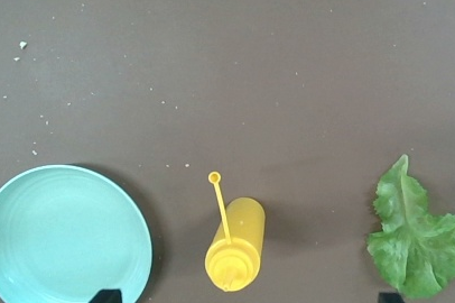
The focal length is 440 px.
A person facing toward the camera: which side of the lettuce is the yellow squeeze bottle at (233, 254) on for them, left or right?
Right
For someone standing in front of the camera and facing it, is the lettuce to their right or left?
Left
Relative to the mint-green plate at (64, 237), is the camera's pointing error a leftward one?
No
